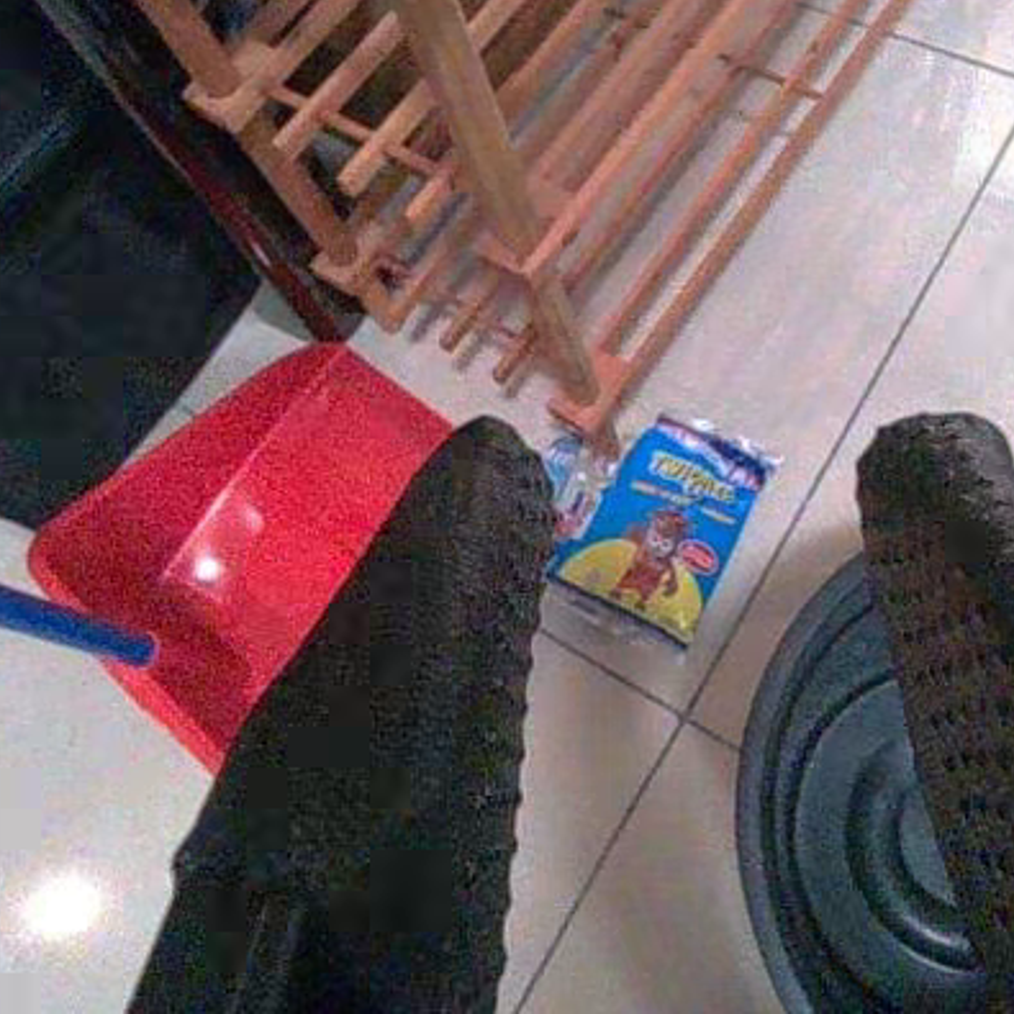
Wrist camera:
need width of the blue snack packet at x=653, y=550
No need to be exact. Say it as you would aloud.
four inches

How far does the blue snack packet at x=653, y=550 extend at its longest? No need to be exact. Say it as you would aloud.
six inches

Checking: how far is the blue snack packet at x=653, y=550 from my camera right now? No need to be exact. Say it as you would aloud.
twenty-seven inches

